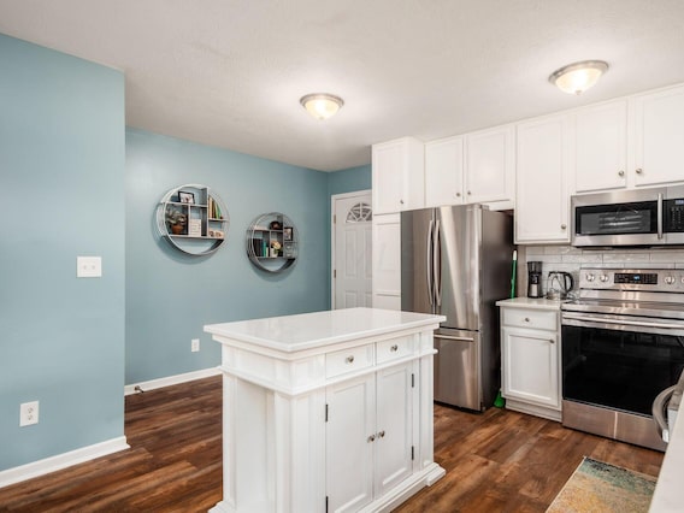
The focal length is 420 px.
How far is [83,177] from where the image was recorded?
255 centimetres

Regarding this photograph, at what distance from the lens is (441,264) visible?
3.46 metres

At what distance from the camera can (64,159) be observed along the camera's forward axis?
248 cm

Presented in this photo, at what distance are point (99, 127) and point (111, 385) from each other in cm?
161

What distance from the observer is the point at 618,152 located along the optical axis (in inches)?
120

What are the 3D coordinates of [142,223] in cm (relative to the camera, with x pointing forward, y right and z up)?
(391, -184, 31)

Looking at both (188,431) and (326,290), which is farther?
(326,290)

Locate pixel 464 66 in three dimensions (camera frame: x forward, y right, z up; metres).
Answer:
(2.60, 0.76, 1.17)

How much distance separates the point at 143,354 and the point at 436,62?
348 cm

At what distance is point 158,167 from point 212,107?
106cm

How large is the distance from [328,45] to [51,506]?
2784mm

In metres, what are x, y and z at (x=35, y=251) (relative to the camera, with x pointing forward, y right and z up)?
(2.38, -1.72, 0.03)

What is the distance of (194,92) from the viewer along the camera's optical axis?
302cm

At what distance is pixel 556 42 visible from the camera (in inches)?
90.4

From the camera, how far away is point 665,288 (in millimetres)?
2989

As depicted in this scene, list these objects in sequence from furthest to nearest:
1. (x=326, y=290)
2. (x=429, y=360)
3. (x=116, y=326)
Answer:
1. (x=326, y=290)
2. (x=116, y=326)
3. (x=429, y=360)

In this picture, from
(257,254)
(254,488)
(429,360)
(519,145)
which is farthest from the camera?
(257,254)

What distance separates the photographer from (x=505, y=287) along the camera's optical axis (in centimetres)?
362

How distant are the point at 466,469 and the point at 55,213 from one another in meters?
2.79

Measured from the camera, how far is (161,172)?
4039 mm

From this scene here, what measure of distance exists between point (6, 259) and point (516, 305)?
3.31 meters

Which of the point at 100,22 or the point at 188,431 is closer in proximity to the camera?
the point at 100,22

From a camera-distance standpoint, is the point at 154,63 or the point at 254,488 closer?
the point at 254,488
